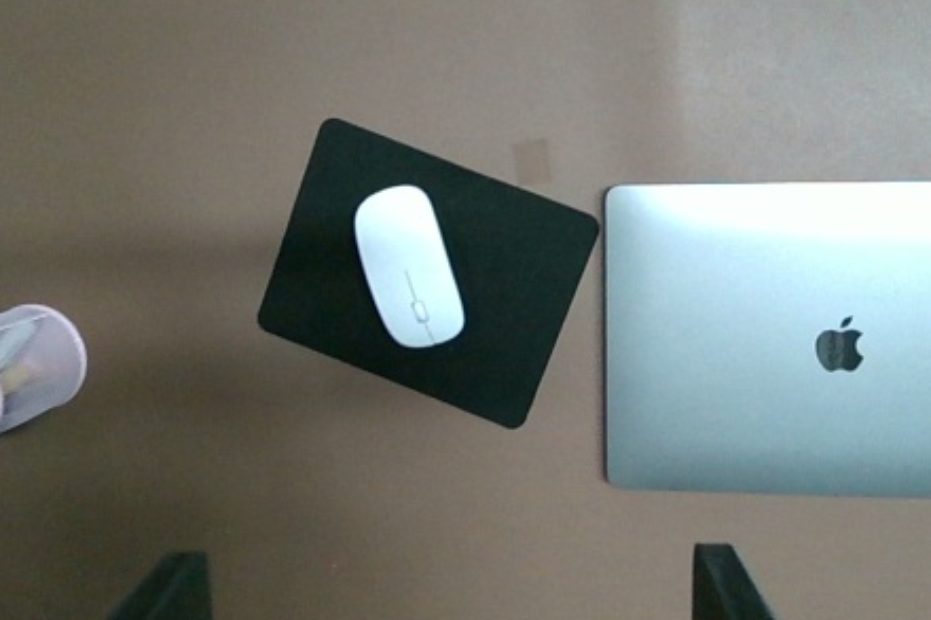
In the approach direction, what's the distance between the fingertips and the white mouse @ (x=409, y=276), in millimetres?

392mm

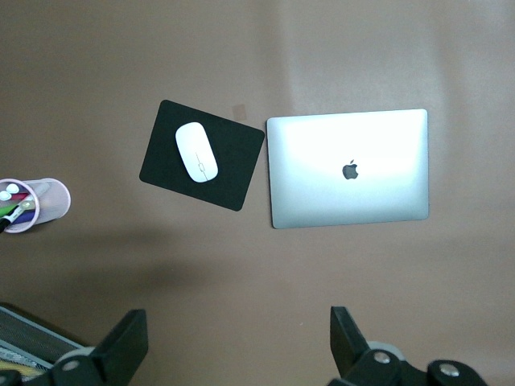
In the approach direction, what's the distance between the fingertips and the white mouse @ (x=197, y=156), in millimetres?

421mm

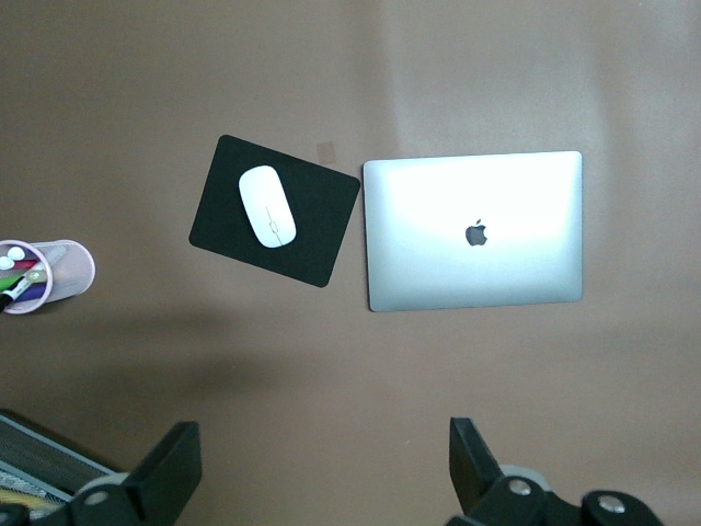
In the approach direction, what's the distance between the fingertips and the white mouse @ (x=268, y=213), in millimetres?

421mm

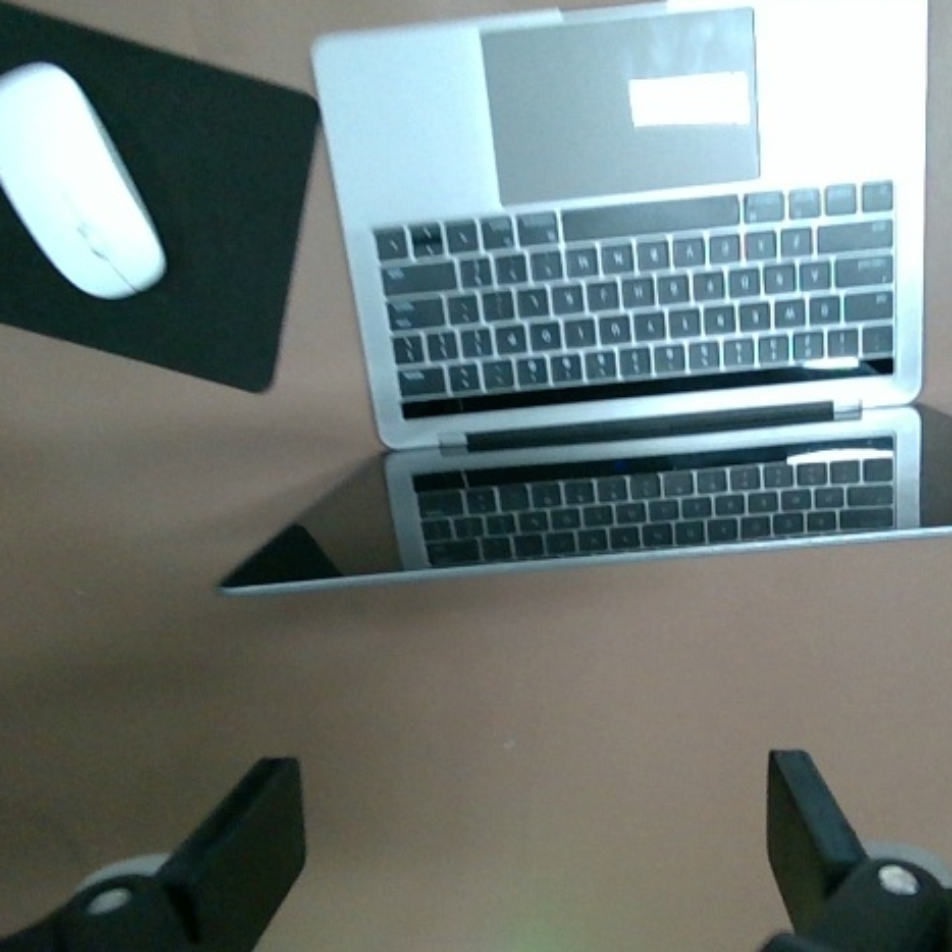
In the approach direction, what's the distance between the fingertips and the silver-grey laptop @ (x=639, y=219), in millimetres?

262mm

